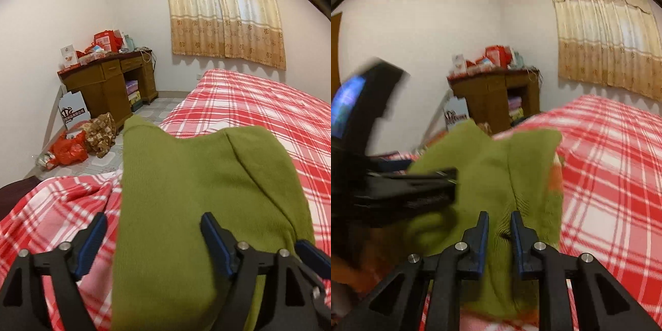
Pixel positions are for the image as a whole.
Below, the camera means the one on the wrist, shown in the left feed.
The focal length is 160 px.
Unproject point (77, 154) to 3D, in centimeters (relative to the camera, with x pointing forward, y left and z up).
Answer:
(113.1, 72.0, 9.9)

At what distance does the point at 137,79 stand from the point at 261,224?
201.9cm

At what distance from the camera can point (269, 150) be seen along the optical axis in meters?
0.149

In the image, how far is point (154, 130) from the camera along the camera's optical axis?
20.5 cm

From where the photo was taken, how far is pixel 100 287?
99 mm

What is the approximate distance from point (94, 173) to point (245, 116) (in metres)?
1.046

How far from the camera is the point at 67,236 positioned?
0.133 m

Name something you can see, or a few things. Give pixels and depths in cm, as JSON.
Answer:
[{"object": "green garment", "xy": [182, 191], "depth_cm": 13.4}]

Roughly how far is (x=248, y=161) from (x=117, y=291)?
6.38 inches

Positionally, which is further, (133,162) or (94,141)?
(94,141)

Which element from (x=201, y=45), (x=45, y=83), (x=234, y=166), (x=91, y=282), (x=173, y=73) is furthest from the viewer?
(x=173, y=73)

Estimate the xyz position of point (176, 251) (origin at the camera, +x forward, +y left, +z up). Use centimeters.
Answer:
(9.2, -0.9, -5.6)

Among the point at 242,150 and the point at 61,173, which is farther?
the point at 61,173

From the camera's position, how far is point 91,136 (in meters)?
1.186

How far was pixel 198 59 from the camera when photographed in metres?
1.649

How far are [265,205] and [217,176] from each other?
56 millimetres

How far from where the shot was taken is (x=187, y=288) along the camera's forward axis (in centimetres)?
7.2

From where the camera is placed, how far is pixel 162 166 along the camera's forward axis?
154mm
